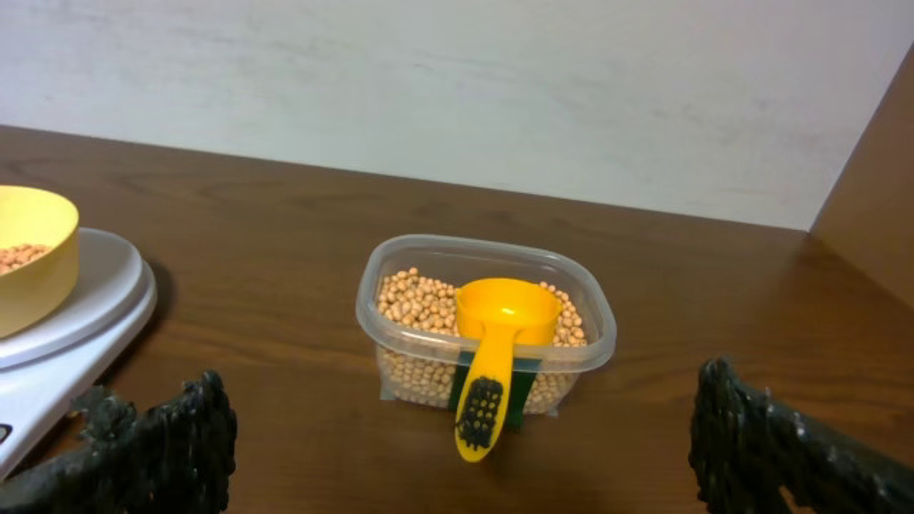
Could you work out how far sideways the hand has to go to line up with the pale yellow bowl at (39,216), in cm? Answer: 26.8 cm left.
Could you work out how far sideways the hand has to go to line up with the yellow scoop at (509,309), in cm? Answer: 3.5 cm right.
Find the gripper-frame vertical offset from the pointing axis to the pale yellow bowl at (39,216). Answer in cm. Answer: The gripper should go 2.9 cm down.
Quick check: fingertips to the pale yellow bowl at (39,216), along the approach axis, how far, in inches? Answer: Approx. 8.1 in.
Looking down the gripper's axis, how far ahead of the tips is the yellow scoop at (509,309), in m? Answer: 0.189 m in the pointing direction.
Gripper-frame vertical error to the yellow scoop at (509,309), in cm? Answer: Move 8.7 cm down.
